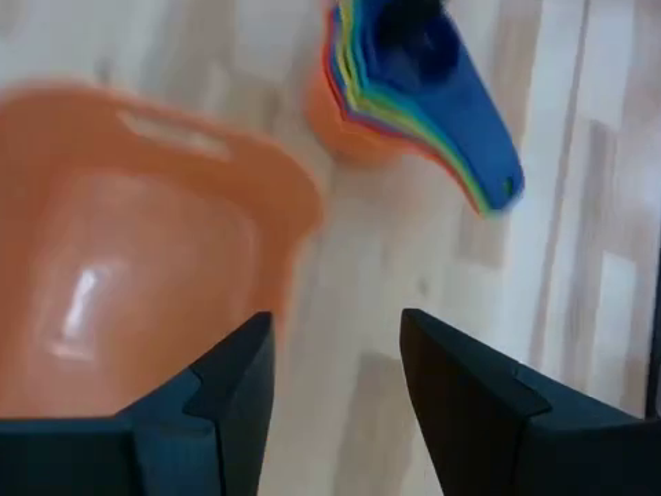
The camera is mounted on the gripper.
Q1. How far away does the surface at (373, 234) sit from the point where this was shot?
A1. 29.2 centimeters

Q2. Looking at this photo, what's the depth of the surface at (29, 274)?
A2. 21.2 centimeters

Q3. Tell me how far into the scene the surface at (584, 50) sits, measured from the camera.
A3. 39.2 centimeters

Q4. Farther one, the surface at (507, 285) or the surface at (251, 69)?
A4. The surface at (507, 285)

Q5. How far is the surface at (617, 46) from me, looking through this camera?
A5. 40.7 centimeters

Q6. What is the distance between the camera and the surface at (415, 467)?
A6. 27.7 centimeters

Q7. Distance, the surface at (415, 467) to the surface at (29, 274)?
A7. 24.6 centimeters

